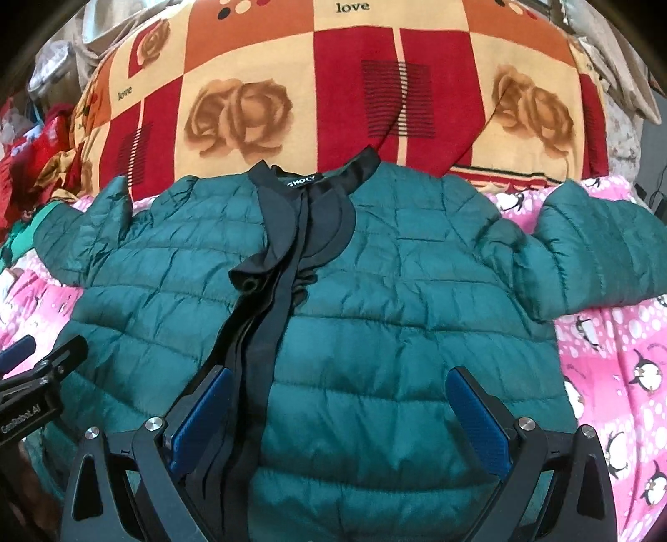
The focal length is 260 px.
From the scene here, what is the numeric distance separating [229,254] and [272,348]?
10.4cm

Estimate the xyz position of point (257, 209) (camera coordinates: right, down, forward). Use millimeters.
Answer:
(-84, -92, 254)

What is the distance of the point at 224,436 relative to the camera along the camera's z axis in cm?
10.8

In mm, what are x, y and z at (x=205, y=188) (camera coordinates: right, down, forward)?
(-177, -144, 294)

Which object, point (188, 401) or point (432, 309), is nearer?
point (188, 401)

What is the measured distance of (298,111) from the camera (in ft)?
1.01

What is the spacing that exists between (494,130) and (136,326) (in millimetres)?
511

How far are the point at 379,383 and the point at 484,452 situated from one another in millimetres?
72

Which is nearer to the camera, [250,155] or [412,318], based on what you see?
[412,318]

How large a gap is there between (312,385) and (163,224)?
0.25 meters

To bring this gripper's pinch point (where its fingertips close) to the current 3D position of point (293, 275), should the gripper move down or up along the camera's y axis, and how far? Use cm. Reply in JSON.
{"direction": "up", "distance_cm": 5.1}

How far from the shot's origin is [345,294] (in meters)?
0.17

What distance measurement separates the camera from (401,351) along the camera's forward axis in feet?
0.47

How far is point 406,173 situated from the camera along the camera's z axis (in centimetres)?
28.5

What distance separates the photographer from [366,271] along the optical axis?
0.20 metres

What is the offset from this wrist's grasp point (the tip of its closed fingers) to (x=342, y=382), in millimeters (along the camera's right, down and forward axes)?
(2, 10, 2)

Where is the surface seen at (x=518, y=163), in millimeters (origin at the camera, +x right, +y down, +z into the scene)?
(290, -210, 292)

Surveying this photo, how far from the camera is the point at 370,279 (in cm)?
19.0

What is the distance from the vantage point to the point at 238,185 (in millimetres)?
293

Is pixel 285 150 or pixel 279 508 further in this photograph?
pixel 285 150

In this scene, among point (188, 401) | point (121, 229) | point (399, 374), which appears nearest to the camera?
point (188, 401)

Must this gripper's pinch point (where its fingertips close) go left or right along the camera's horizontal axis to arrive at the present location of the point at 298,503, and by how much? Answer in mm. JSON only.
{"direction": "left", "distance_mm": 18}

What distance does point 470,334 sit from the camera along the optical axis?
0.501 feet

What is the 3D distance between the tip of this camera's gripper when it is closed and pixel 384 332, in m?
0.04

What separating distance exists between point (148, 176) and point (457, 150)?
54.5cm

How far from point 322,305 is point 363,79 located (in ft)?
1.14

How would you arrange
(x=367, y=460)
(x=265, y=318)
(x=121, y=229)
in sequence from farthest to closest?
(x=121, y=229)
(x=265, y=318)
(x=367, y=460)
